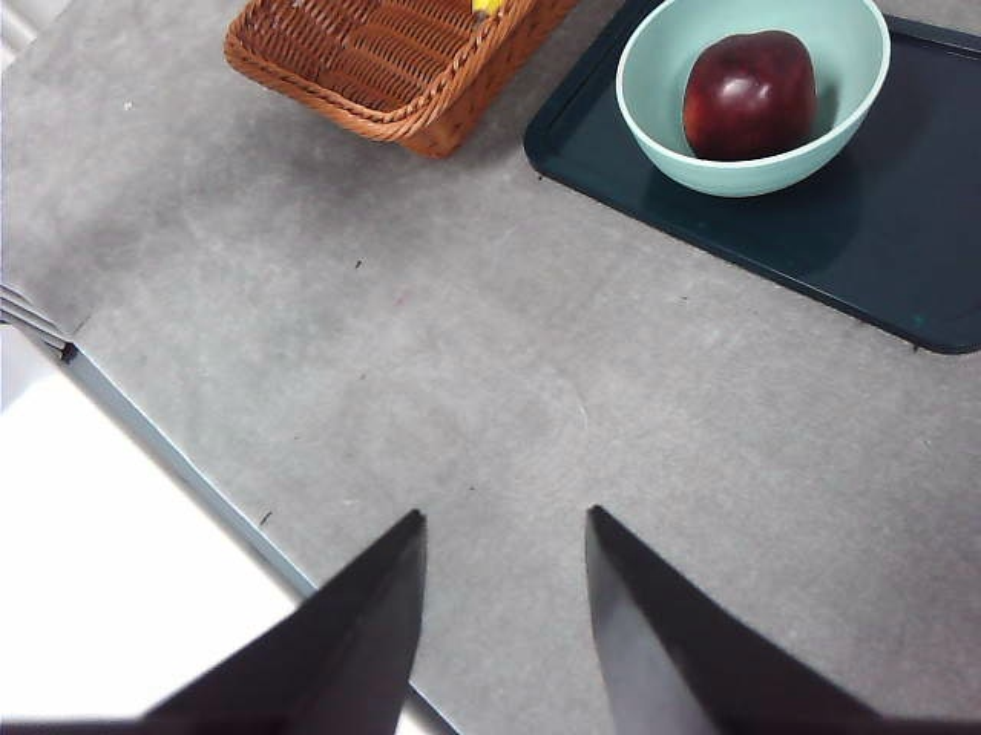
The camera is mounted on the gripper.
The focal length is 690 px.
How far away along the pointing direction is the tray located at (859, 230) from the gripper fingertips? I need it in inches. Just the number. 9.0
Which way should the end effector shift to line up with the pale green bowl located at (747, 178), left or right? right
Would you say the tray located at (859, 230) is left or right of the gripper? right
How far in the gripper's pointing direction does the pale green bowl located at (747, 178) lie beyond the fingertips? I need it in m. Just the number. 0.212
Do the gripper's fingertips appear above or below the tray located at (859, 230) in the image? below
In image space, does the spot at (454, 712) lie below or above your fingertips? below
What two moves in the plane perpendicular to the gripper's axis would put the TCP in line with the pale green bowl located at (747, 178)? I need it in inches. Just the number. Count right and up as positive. [4.2, 1.5]
